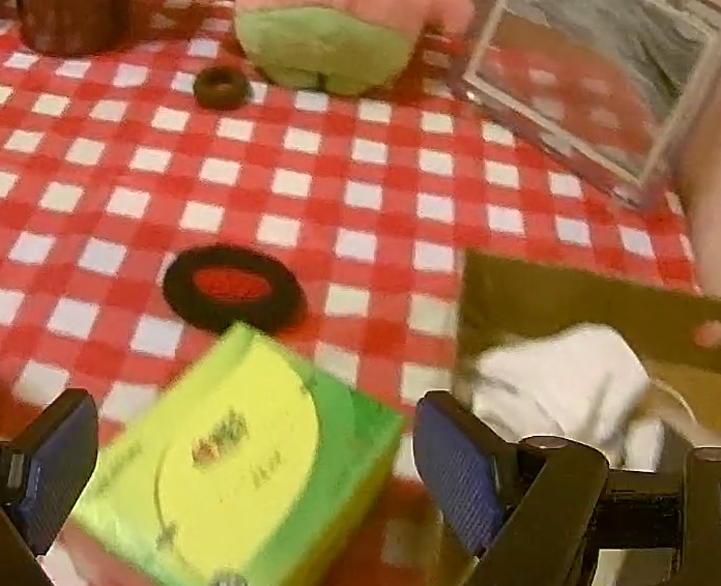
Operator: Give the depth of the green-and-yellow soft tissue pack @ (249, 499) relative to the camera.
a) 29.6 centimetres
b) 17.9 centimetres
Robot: a
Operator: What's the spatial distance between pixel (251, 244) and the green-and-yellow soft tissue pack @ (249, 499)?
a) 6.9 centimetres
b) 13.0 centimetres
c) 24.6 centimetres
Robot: c
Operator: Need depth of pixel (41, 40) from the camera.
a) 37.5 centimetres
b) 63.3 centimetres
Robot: b
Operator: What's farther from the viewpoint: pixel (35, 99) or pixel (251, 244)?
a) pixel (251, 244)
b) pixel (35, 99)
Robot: b
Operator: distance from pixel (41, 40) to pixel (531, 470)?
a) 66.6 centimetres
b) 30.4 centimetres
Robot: a
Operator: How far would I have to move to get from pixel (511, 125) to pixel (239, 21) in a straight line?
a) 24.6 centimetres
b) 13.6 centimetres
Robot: a
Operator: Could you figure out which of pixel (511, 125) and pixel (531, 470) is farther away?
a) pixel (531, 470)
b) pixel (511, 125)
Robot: b
